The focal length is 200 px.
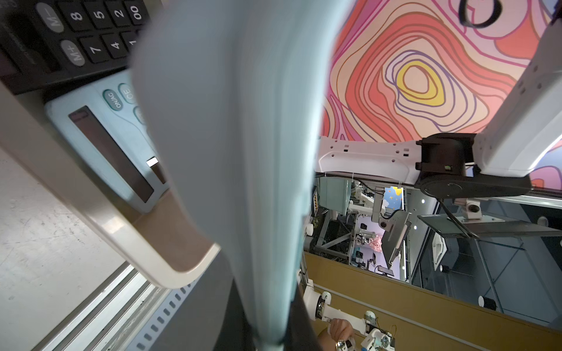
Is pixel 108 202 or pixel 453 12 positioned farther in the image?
pixel 453 12

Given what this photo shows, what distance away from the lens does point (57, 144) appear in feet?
0.286

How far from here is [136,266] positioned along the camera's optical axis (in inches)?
4.98

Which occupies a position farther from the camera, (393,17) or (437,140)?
(393,17)

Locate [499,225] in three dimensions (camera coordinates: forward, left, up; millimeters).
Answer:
(550, -610, -140)

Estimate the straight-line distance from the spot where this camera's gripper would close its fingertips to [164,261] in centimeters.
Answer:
9.6

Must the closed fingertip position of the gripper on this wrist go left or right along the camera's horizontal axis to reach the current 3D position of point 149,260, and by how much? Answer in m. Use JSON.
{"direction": "left", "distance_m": 0.088}

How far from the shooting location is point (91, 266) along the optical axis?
21.9 centimetres

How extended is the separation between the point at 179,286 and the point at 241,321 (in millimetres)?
117

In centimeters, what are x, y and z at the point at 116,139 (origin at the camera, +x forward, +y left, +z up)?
(18.1, 15.2, 2.9)

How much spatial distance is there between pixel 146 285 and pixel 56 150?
26.3cm

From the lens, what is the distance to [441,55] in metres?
0.496

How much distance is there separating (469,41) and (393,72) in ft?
0.519

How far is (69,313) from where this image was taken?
20.6cm

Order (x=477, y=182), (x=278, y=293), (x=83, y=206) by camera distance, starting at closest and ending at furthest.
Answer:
(x=278, y=293) → (x=83, y=206) → (x=477, y=182)

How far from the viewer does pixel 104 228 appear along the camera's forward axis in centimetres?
10.6

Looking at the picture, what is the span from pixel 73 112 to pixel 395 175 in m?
0.431

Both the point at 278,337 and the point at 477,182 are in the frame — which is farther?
the point at 477,182

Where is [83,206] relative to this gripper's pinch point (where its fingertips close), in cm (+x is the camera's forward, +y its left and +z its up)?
(0.2, 9.9, 3.5)

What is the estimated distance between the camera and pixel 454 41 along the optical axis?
18.66 inches

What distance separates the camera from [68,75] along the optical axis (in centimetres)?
15.0

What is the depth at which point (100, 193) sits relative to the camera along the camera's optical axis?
0.102 meters

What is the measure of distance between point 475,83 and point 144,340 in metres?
0.842

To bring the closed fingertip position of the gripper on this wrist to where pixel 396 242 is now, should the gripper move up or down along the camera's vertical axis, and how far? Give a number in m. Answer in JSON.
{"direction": "down", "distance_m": 0.183}

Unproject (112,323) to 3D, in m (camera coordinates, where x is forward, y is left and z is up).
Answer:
(0.243, 0.210, -0.175)

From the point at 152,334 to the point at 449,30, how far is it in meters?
0.820

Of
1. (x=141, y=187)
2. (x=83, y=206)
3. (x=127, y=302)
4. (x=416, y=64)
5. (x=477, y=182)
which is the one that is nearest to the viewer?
(x=83, y=206)
